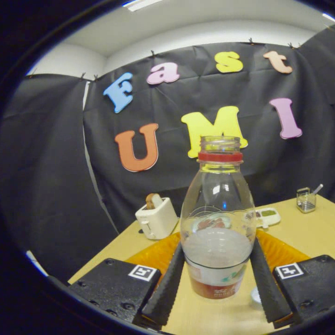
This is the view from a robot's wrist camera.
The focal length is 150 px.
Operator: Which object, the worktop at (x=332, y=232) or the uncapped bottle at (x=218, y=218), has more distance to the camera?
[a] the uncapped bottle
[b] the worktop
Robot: b
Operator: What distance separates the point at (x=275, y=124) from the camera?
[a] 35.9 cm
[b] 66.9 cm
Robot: b
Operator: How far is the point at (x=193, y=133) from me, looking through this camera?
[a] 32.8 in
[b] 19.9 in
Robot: a
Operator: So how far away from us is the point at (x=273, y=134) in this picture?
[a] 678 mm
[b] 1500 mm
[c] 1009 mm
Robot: a
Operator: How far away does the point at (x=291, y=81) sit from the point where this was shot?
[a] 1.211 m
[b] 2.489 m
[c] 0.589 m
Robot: c
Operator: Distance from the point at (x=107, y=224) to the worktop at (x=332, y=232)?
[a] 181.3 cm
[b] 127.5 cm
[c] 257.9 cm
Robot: b
